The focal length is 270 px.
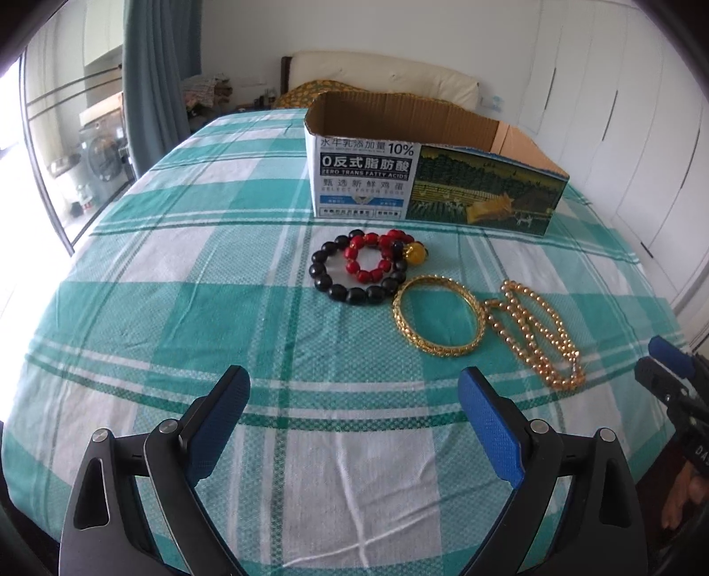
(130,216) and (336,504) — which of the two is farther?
(130,216)

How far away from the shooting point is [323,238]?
0.229 metres

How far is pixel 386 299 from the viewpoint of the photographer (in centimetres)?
18.7

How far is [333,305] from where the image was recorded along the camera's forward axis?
7.14 inches

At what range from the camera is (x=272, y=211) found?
25.4cm

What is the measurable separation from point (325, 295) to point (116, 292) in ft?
0.602

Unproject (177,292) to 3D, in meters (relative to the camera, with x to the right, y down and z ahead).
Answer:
(-0.131, -0.001, 0.176)

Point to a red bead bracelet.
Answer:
[368,262]

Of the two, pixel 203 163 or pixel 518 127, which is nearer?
pixel 203 163

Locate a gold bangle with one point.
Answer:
(437, 321)

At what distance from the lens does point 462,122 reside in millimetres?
339

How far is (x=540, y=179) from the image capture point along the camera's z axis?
213 mm

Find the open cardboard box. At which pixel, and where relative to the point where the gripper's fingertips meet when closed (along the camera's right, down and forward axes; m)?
[434, 177], offset (0.074, -0.137, 0.089)

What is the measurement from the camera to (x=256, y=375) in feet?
0.469

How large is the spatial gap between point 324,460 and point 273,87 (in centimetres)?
269.5

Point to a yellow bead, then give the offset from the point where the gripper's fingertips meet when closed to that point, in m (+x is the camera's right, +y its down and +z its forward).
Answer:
(417, 254), offset (0.050, -0.065, 0.071)

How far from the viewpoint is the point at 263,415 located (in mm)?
128

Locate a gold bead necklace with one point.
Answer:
(536, 337)

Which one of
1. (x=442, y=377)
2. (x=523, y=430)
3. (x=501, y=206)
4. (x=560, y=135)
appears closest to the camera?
(x=523, y=430)

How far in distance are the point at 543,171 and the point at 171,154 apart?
57.1cm

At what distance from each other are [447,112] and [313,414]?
0.424 metres

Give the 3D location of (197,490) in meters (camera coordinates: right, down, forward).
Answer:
(-0.077, 0.098, 0.094)

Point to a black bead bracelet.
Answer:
(337, 288)
